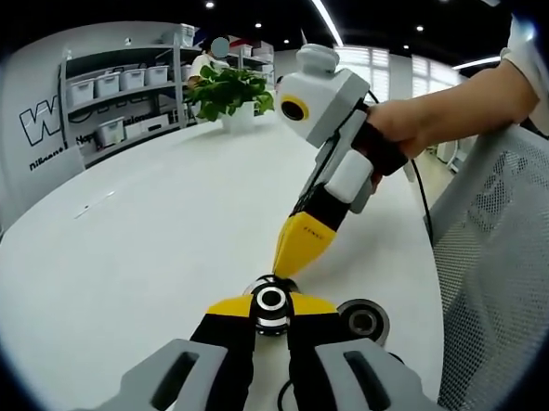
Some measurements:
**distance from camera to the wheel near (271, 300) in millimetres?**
Roughly 125 millimetres

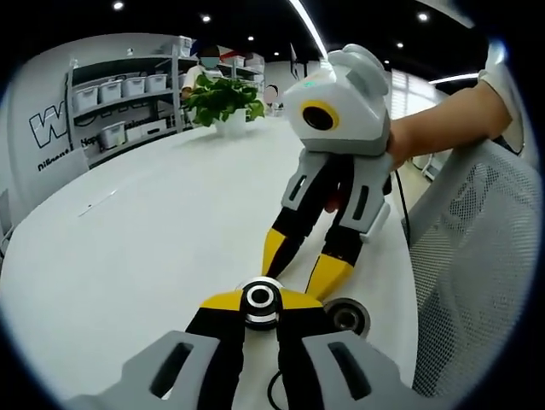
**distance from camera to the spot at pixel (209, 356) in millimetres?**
Roughly 43 millimetres

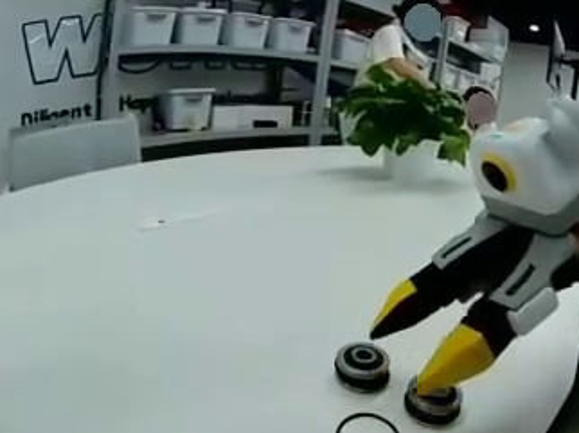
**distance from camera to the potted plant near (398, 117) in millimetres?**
Roughly 900 millimetres

